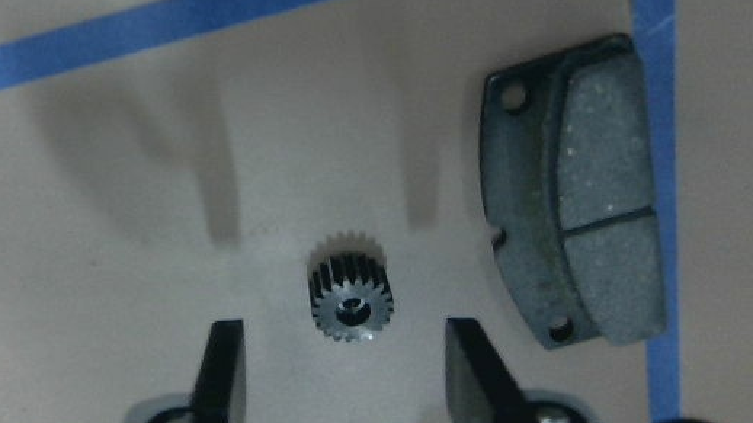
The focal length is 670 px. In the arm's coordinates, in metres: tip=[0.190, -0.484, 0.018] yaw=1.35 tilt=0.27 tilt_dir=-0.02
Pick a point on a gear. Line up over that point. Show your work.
Gear: pixel (351, 291)
Where the gripper would land: (335, 310)
Gap right in the picture: about 0.004 m
Gap up in the picture: about 0.006 m
Picture right, in the arm's axes = (cos(yaw), sin(yaw)) = (cos(1.35), sin(1.35)) = (0.219, 0.976)
Picture up, in the arm's axes = (-sin(yaw), cos(yaw)) = (-0.976, 0.219)
Move = gap right * picture right + gap up * picture up = 0.004 * (0.219, 0.976) + 0.006 * (-0.976, 0.219) = (-0.005, 0.005) m
Goal = tip + move = (0.190, -0.484) + (-0.005, 0.005) = (0.185, -0.479) m
Distance to move = sqrt((-0.005)^2 + 0.005^2) = 0.007 m
Already lined up (within 0.02 m)? 0.007 < 0.02, so yes
